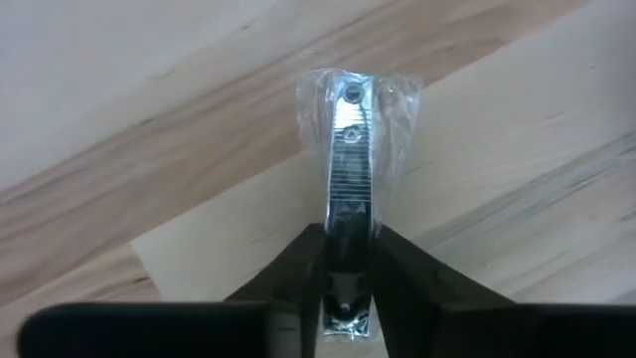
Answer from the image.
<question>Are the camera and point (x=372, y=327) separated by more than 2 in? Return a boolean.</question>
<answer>true</answer>
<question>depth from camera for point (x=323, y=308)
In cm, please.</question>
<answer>9.8 cm</answer>
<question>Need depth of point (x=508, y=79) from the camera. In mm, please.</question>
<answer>105 mm</answer>
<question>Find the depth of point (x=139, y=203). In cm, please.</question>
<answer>10.7 cm</answer>
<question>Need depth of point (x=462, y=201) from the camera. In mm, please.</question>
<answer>111 mm</answer>
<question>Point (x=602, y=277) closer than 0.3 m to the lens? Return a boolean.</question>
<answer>true</answer>
